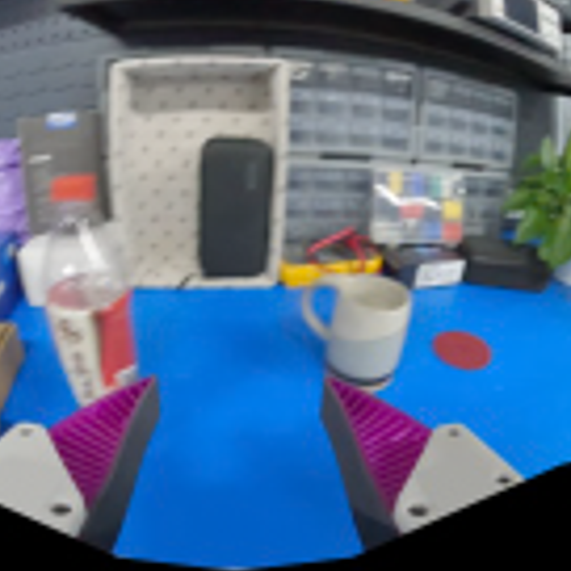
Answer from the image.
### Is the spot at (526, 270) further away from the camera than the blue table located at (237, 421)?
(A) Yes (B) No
(A) Yes

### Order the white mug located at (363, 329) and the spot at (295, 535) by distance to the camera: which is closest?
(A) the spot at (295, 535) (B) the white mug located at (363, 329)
(A) the spot at (295, 535)

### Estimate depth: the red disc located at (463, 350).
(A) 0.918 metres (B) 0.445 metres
(B) 0.445 metres

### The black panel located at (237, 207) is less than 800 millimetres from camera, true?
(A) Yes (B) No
(A) Yes

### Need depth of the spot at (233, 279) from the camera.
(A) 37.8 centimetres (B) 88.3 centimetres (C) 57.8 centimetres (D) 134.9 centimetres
(C) 57.8 centimetres

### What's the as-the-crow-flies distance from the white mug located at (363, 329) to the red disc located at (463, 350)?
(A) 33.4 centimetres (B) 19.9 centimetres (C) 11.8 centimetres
(B) 19.9 centimetres

